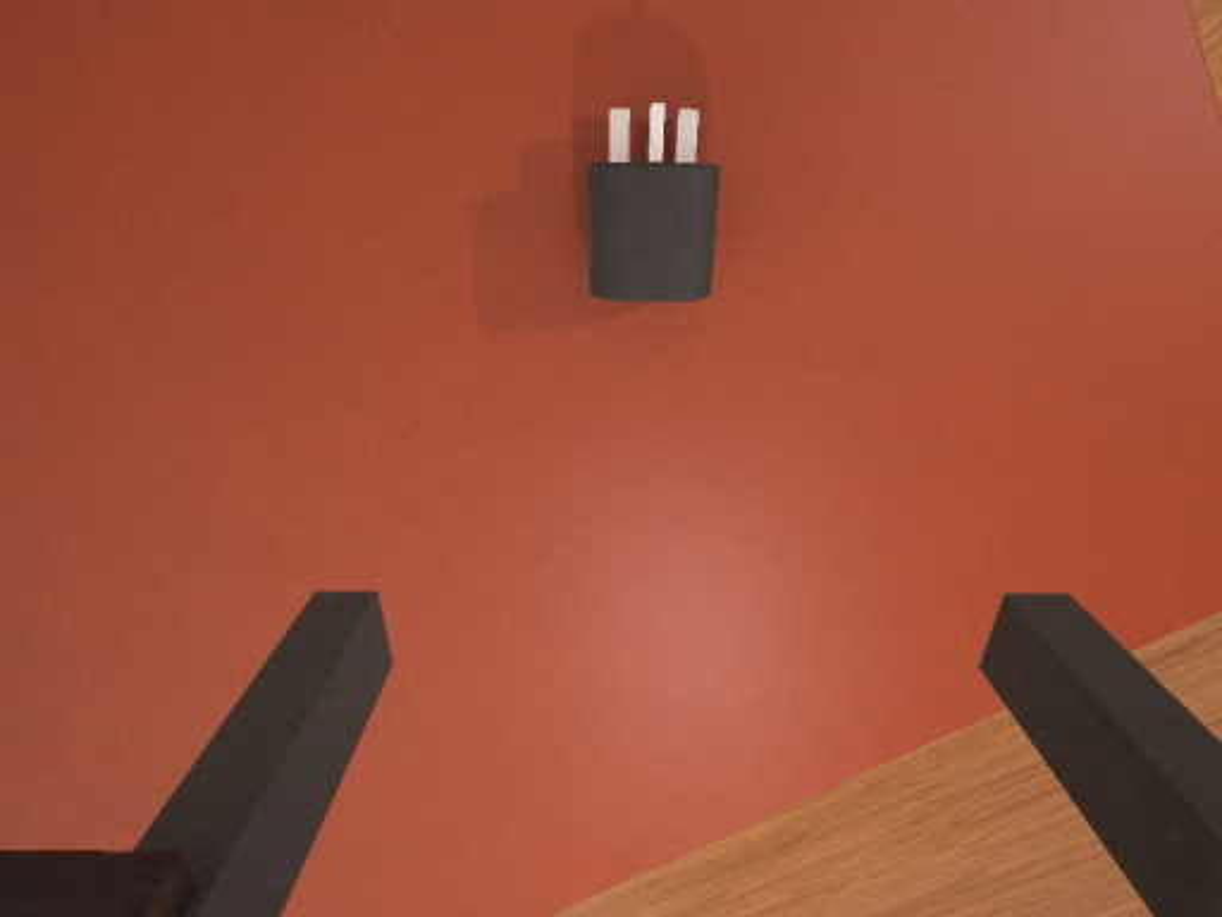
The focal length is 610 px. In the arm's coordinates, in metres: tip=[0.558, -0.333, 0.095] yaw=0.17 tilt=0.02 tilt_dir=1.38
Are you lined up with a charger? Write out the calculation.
Charger: pixel (652, 216)
Going straight down, the gripper lands at: (643, 349)
Gap right in the image ≈ 0.001 m
Gap up in the image ≈ 0.051 m
Image right, in the arm's axes = (cos(yaw), sin(yaw)) = (cos(0.17), sin(0.17)) = (0.986, 0.169)
Image up, in the arm's axes = (-sin(yaw), cos(yaw)) = (-0.169, 0.986)
Move = gap right × image right + gap up × image up = 0.001 × (0.986, 0.169) + 0.051 × (-0.169, 0.986) = (-0.008, 0.050) m
Target = tip + move = (0.558, -0.333) + (-0.008, 0.050) = (0.550, -0.283) m
Distance to move = √((-0.008)² + 0.050²) = 0.051 m
Lined up (within 0.02 m)? 0.051 ≥ 0.02, so no
